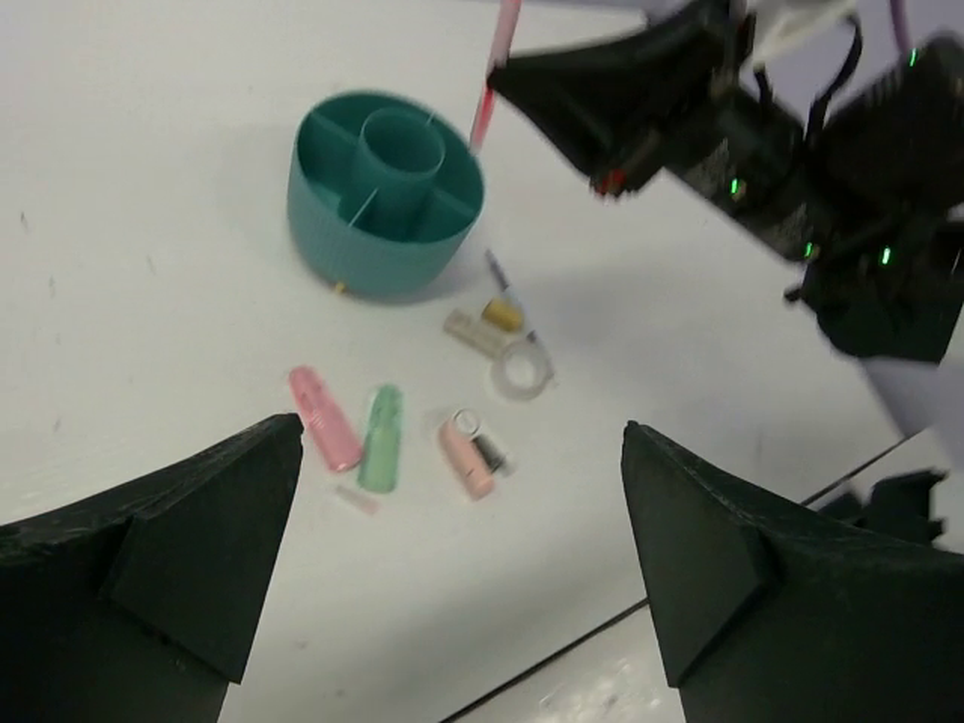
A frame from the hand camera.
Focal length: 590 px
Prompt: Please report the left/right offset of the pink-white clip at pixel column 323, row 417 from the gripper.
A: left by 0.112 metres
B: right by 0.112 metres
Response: A

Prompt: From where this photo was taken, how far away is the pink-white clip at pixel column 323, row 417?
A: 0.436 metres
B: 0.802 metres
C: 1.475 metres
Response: A

